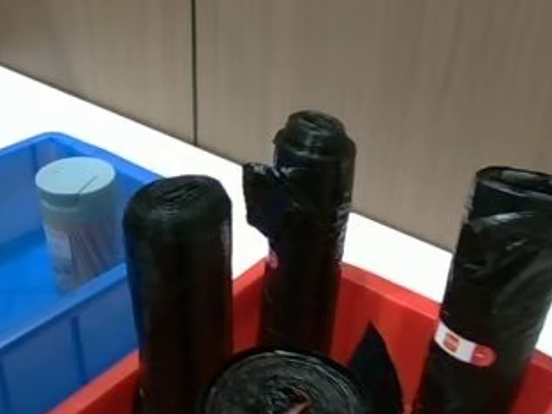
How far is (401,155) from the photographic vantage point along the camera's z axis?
534 mm

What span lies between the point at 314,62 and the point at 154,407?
33.4 centimetres

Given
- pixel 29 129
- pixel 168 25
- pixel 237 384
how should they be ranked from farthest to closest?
pixel 29 129, pixel 168 25, pixel 237 384

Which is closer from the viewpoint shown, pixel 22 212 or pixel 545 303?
pixel 545 303

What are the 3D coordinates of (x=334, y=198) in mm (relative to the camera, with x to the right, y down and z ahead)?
(27, -4, 327)

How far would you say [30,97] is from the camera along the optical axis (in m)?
0.747

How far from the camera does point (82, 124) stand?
699 mm

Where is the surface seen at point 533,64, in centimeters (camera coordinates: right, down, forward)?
(16.2, -9.0, 44.8)

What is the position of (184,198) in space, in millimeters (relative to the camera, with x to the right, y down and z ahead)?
(-34, -3, 259)

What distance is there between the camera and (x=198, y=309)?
26.6cm

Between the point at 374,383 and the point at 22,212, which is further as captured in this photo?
the point at 22,212

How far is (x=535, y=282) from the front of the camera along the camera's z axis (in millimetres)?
281

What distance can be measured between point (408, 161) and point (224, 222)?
0.301 m

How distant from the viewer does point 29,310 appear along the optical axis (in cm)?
44.9

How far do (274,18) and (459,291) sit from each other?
32.9cm

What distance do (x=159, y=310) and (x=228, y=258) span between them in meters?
0.033

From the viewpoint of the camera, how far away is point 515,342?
0.967ft

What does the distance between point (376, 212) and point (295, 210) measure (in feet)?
0.824

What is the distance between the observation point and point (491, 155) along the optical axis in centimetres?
48.9

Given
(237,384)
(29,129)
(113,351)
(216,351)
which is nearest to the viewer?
(237,384)

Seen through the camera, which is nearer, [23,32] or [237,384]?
[237,384]

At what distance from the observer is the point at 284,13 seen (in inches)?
21.63

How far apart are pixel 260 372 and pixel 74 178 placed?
280 mm
